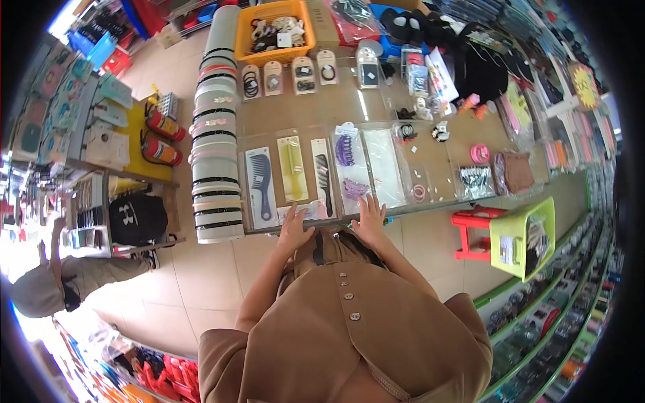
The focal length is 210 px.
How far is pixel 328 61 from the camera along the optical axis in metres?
0.62

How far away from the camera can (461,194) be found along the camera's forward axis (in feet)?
2.10

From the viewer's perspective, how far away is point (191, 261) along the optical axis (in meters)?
1.31

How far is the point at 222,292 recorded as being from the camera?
1.33 metres

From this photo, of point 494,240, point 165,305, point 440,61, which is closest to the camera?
point 440,61

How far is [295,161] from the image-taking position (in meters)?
0.64

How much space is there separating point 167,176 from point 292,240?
136.5 centimetres

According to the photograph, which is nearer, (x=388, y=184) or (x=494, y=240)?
(x=388, y=184)

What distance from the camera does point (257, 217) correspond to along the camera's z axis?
63.4 cm

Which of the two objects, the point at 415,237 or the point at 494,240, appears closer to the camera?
the point at 494,240

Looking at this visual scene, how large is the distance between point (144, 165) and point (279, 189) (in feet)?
3.33

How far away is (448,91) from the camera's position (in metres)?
0.56

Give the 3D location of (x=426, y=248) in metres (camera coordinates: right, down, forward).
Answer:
(0.845, 0.350, 1.362)

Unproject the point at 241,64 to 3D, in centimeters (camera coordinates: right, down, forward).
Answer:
(-27.0, -51.2, 61.0)

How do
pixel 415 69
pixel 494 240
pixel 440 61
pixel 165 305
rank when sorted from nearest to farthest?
pixel 440 61 → pixel 415 69 → pixel 494 240 → pixel 165 305

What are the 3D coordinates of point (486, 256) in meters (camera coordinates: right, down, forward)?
(1.340, 0.423, 1.141)

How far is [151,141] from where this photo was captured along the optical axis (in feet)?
3.26

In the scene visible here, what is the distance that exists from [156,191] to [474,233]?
262.8 centimetres

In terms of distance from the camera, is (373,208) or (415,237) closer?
(373,208)

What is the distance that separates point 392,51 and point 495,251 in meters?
1.16

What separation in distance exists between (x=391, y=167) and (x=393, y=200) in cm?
10.8

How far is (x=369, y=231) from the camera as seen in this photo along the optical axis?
1.612 feet

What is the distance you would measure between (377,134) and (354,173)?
0.17 m
